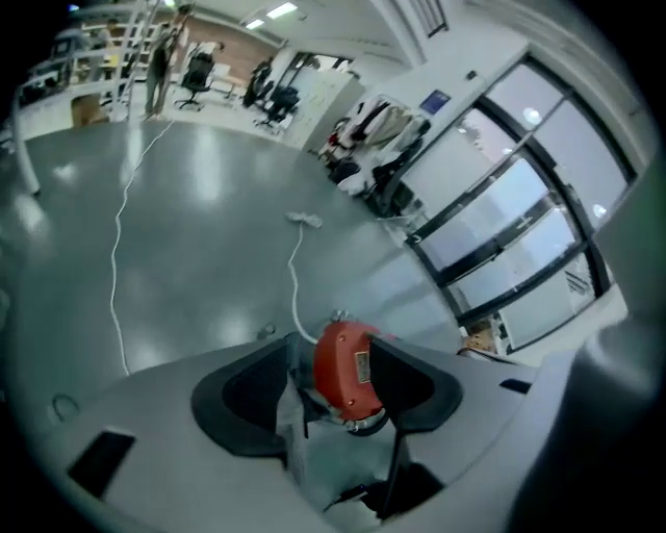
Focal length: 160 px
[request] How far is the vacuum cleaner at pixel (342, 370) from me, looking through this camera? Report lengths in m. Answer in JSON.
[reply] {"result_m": 0.25}
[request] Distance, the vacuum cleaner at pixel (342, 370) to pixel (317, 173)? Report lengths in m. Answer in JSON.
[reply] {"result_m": 2.24}
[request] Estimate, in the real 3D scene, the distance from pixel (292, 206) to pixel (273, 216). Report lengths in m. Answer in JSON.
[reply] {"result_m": 0.25}
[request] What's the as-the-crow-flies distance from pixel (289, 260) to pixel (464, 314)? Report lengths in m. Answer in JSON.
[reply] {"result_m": 2.82}
